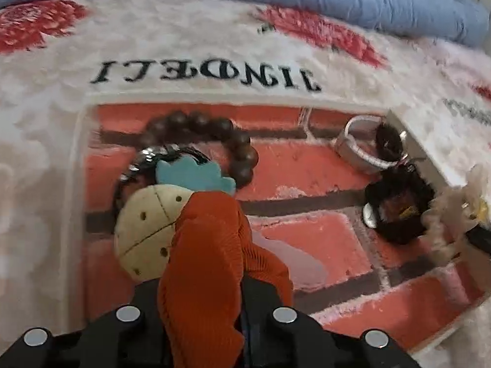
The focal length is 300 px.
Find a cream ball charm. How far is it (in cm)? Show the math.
Pixel: (149, 214)
Edge pixels: (129, 274), (162, 184)
Size in pixels = √((162 - 129)² + (274 - 184)²) = 96 px
Actual size ≈ 5.0 cm
Distance = focal length × actual size / size in pixels = 300 × 5.0 / 96 = 15.6 cm
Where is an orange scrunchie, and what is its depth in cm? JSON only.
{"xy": [214, 352], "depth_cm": 6.4}
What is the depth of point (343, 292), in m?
0.178
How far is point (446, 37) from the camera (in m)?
0.596
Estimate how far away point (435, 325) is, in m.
0.164
